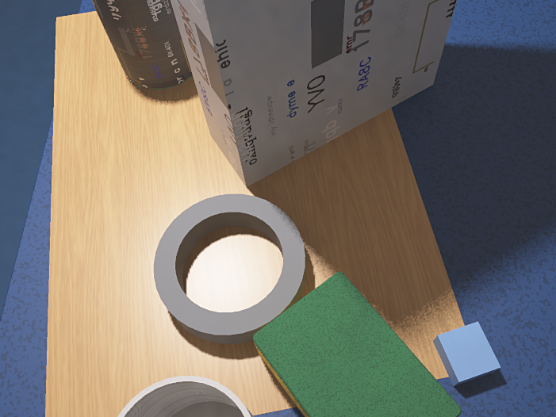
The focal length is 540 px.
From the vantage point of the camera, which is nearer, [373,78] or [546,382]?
[546,382]

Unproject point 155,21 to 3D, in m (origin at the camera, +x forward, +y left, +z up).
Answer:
(0.417, 0.094, 0.143)

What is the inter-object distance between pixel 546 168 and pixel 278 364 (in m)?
0.267

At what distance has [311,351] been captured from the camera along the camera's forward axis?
0.328 m

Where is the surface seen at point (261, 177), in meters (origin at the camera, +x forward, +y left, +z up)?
(0.433, 0.013, 0.024)

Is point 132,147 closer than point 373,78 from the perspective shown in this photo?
No

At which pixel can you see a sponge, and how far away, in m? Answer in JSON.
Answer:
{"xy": [354, 374], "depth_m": 0.320}

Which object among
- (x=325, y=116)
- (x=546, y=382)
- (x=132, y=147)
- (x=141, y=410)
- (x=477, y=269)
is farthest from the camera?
(x=132, y=147)

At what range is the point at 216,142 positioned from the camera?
1.482ft

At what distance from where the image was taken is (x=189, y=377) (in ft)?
0.956

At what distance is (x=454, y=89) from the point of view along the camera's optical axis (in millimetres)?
466

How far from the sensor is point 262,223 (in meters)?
0.395

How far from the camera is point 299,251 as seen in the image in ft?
1.240

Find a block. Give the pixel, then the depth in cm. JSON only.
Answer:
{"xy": [465, 353], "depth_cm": 34.5}

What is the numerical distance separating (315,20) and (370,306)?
0.179 meters

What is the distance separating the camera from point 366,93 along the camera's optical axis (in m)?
0.421

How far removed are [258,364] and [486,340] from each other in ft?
0.500

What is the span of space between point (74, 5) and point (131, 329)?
180.2 cm

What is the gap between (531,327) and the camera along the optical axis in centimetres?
36.7
